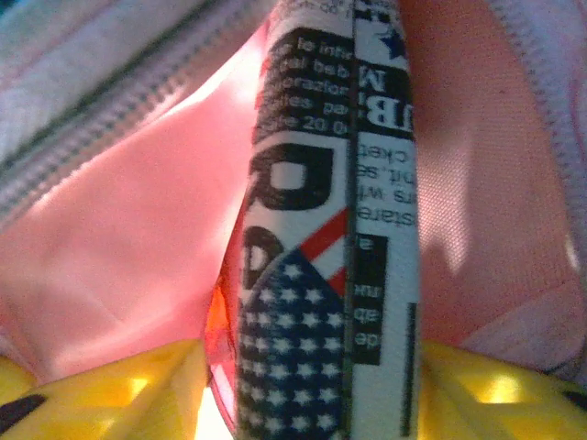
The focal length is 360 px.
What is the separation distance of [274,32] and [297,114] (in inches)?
0.77

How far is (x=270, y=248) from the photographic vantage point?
0.212ft

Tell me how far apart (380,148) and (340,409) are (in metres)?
0.05

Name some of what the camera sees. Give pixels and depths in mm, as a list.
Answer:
- snack packet (321,229): 65 mm

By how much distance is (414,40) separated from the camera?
0.279ft

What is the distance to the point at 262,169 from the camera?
67 mm

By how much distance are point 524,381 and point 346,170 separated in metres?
0.05

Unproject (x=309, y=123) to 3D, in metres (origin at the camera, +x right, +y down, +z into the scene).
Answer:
(0.003, -0.019, 0.067)

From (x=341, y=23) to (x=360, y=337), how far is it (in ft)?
0.20

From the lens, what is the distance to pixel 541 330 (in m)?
0.07

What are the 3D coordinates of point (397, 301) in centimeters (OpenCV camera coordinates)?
(1.9, 1.4, 6.5)

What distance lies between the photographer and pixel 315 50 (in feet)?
0.23

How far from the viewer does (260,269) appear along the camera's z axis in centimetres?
6.5

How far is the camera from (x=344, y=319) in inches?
2.47

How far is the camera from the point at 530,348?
0.242 feet
